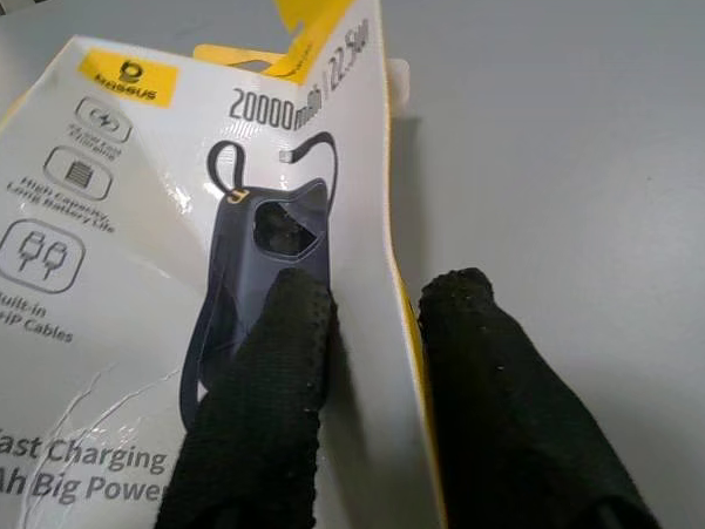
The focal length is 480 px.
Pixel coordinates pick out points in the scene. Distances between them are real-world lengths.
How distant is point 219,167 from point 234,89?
0.088 feet

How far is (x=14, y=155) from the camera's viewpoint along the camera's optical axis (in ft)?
0.371

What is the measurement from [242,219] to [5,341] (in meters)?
0.059

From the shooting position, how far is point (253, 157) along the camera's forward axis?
137 millimetres

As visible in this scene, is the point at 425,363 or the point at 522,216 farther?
the point at 522,216

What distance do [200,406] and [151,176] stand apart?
8.5 centimetres

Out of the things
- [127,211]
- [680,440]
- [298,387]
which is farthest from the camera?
[127,211]

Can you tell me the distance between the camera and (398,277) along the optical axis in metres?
0.086

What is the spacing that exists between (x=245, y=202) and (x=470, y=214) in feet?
0.201

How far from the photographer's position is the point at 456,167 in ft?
0.455

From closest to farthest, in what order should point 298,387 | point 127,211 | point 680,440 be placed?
point 298,387, point 680,440, point 127,211

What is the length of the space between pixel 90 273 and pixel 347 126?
0.070m

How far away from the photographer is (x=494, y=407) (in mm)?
62

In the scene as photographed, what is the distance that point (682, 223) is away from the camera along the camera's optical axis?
0.112 meters

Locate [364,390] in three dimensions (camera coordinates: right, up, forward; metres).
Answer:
(0.002, -0.021, 0.081)

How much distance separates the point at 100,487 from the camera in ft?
0.291

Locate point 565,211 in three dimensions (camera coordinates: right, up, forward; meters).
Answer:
(0.055, 0.014, 0.122)

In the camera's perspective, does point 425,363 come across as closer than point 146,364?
Yes

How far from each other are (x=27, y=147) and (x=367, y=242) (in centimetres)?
9.0

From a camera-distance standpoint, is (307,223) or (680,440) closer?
(680,440)

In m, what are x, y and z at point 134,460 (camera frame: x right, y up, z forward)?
(-0.043, -0.039, 0.093)

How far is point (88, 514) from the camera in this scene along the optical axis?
0.283ft

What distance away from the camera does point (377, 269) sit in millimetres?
87
